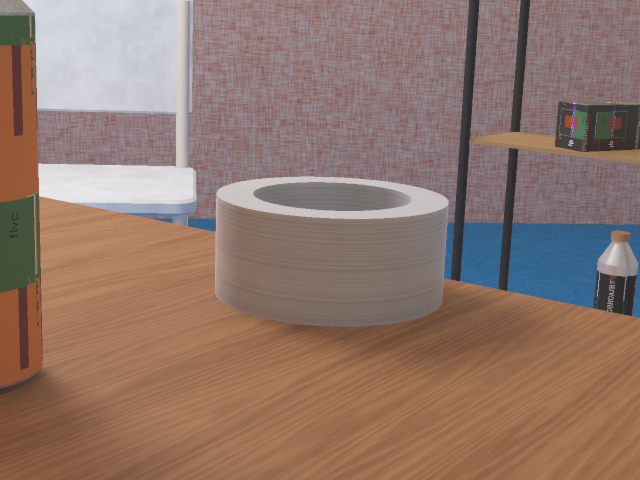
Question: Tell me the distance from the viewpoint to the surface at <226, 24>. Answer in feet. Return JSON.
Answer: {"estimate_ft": 12.7}

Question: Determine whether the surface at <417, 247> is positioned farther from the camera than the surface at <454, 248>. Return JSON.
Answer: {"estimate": false}

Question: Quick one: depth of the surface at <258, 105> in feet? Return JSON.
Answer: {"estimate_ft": 12.9}

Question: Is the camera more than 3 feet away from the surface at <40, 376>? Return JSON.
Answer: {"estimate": false}

